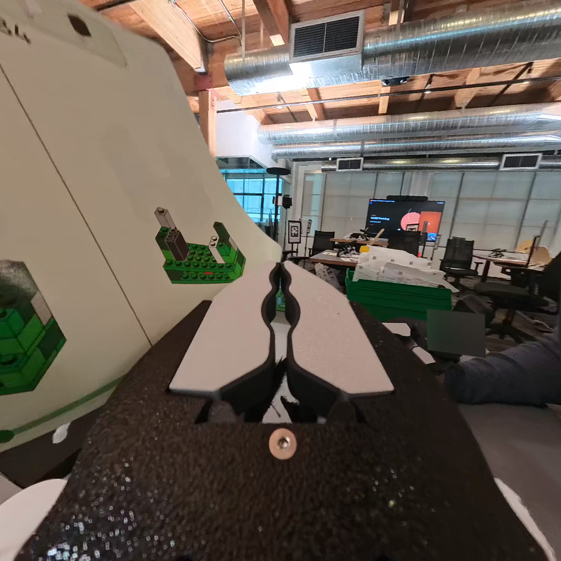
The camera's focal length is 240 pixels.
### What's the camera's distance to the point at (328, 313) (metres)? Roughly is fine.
0.09 metres or so.

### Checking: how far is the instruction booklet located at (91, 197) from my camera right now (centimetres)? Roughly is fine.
Looks like 10 centimetres.

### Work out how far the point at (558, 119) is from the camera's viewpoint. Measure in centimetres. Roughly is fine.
The camera is 336 centimetres from the point at (558, 119).

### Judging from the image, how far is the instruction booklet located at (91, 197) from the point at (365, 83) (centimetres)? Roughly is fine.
The distance is about 492 centimetres.

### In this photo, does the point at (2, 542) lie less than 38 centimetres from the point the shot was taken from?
yes

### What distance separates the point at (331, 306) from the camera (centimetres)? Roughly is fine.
That's 9 centimetres.

